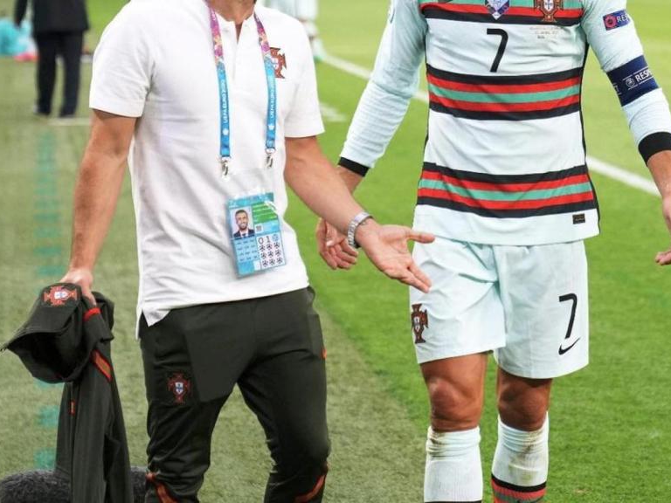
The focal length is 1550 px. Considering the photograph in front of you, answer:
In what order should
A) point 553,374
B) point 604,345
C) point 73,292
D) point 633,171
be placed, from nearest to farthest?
point 73,292 < point 553,374 < point 604,345 < point 633,171

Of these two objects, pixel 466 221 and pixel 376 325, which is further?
pixel 376 325

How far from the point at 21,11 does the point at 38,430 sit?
12.0 meters

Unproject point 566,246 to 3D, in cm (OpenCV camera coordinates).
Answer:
(64, -1, 429)

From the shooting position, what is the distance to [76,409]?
148 inches

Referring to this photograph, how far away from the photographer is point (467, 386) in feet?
13.8

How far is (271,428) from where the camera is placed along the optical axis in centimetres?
395

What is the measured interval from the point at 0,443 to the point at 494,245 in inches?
96.9

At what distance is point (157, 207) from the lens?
3.81 m

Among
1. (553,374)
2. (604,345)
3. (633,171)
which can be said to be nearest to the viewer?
(553,374)

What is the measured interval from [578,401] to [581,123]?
2225 mm

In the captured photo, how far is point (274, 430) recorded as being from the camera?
3.94 m

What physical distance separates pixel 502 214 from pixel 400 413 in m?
2.11

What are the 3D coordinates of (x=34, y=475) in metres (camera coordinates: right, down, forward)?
(-0.93, 0.69, 4.80)

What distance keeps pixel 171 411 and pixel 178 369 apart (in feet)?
0.35

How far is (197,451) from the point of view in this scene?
3882mm

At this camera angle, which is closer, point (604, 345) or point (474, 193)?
point (474, 193)

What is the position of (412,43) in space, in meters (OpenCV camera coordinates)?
(0.22, -0.59, 4.39)

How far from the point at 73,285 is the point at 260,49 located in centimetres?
75

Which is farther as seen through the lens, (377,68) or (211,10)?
(377,68)

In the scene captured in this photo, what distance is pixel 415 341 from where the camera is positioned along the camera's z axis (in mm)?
4288

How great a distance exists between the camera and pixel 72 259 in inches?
148

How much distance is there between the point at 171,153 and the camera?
149 inches
